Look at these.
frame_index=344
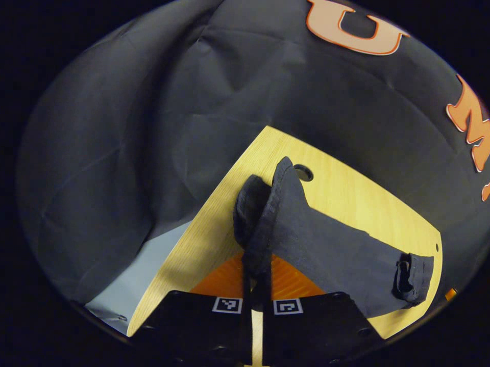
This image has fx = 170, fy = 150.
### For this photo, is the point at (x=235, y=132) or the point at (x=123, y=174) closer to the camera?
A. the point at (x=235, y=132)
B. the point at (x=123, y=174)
B.

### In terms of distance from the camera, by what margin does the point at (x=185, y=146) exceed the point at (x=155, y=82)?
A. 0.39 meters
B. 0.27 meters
B.

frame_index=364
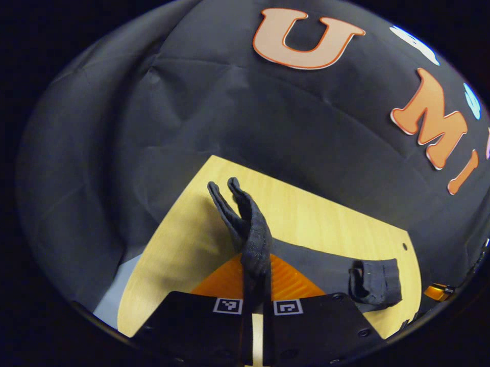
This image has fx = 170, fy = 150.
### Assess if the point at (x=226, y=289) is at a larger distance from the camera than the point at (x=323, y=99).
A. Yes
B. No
B.

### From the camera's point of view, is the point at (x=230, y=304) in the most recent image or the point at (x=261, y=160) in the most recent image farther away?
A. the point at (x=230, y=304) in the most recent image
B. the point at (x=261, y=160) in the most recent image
B.

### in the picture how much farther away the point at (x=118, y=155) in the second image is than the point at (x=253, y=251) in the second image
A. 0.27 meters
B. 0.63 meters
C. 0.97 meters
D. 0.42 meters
A.

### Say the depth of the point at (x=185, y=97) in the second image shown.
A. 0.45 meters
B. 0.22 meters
A.

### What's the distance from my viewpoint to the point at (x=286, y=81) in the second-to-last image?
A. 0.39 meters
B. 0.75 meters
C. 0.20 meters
A.

